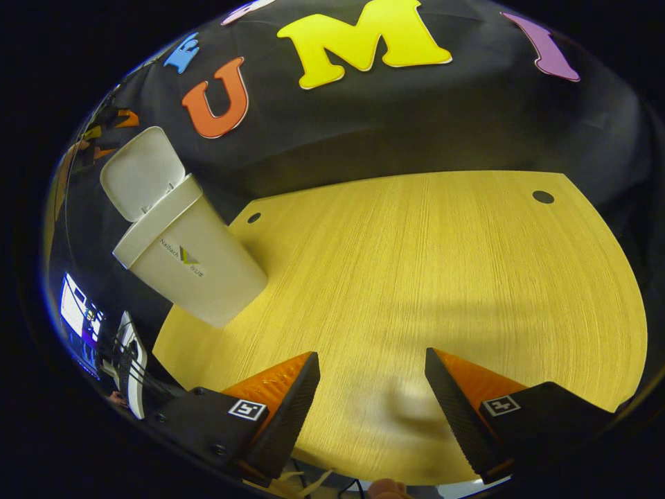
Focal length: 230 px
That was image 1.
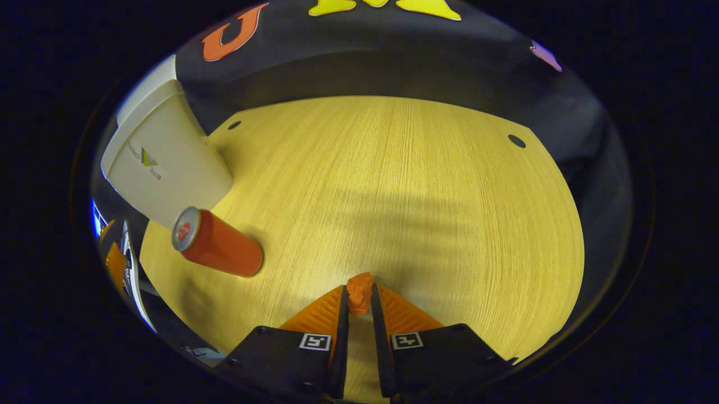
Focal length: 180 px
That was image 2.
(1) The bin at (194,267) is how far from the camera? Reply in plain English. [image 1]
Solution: Depth: 322 mm.
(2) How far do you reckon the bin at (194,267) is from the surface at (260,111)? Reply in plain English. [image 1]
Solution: Around 494 mm.
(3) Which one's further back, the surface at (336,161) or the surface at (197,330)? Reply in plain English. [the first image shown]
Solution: The surface at (336,161).
